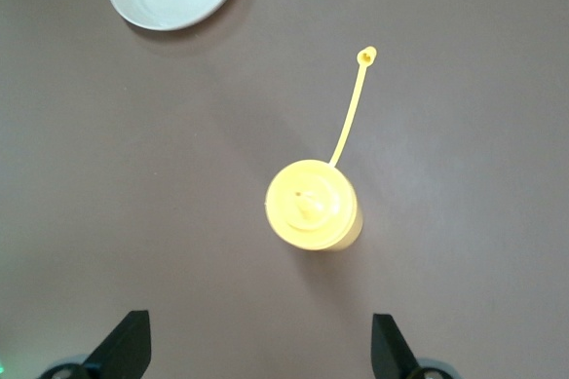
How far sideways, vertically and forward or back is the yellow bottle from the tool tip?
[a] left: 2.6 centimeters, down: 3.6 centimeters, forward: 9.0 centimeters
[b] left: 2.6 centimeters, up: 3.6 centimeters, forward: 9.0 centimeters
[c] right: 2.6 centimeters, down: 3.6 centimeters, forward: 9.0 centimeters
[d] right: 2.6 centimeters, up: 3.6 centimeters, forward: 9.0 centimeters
d
